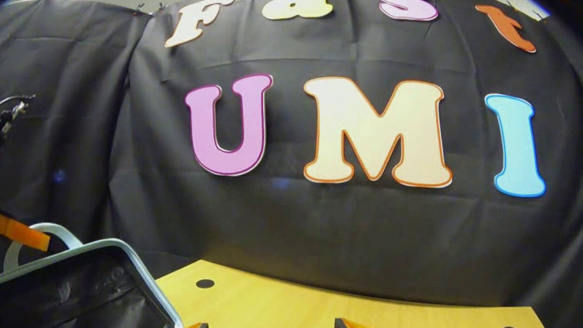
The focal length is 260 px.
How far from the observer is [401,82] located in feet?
2.09

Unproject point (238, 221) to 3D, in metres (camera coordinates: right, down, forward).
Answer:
(-0.160, 0.194, 0.725)

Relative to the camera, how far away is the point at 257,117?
0.70 metres

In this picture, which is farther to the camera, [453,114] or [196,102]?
[196,102]

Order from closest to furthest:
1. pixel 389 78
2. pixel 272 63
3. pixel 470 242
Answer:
pixel 470 242 < pixel 389 78 < pixel 272 63

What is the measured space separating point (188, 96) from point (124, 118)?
0.32 meters

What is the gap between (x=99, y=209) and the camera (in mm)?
740

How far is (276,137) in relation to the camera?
0.71 meters

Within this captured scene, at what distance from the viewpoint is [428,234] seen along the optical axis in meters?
0.58

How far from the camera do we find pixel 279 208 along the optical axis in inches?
27.26

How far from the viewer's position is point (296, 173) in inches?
27.00

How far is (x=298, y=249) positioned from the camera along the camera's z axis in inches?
26.43

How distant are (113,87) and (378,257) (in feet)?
3.86

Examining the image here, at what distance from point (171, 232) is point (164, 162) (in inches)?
11.45

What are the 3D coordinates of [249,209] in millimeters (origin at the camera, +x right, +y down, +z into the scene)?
(-123, 150, 717)

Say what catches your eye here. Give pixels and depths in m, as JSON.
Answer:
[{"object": "wooden table", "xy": [396, 322], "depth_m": 0.451}]

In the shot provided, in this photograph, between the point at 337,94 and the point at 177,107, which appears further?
the point at 177,107

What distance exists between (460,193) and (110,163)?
3.884 ft
